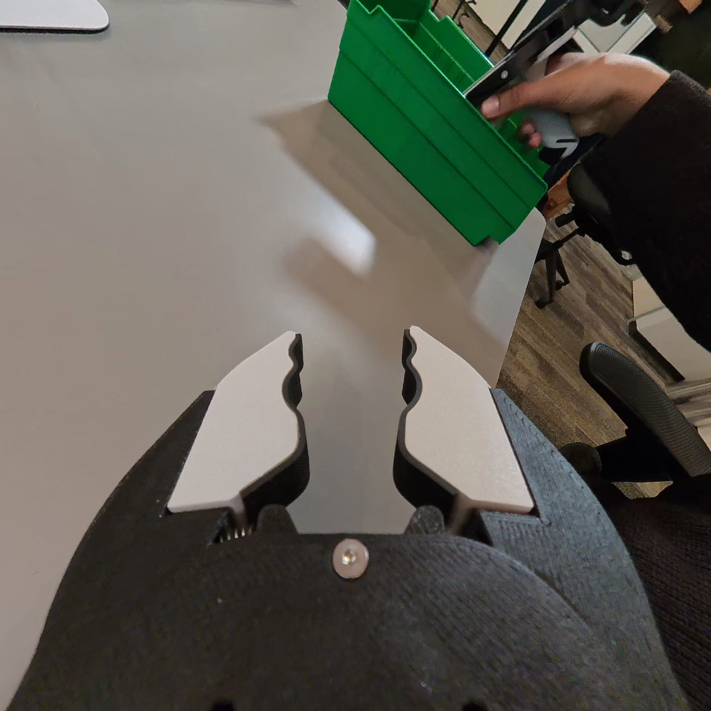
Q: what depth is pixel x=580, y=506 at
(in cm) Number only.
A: 6.1
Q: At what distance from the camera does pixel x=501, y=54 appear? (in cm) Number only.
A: 390.1
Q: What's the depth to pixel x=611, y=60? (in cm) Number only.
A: 26.0
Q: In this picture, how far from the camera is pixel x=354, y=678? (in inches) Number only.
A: 1.5
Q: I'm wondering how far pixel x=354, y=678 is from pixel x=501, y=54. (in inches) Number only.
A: 230.9
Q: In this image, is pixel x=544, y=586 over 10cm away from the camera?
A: No.
